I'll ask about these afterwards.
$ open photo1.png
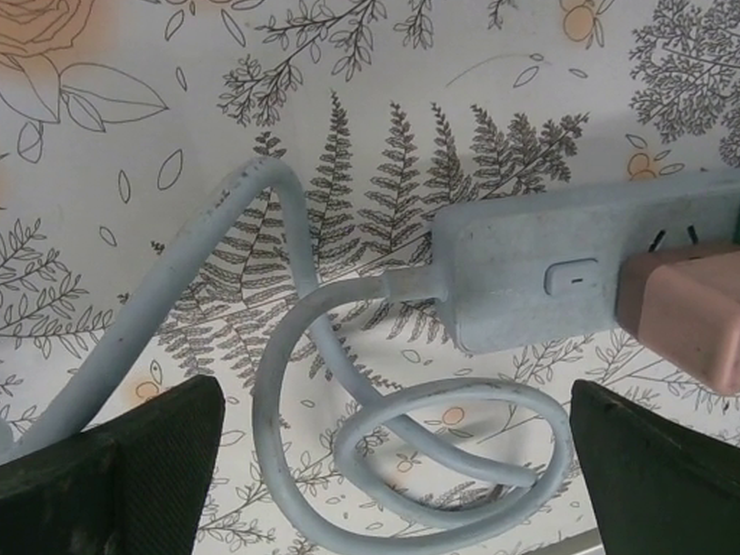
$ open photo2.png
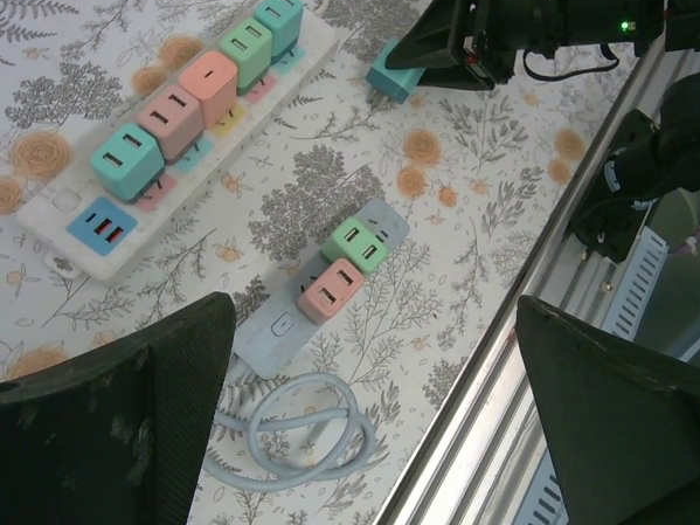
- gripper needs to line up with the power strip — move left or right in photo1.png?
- Right
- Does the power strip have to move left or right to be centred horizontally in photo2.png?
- Right
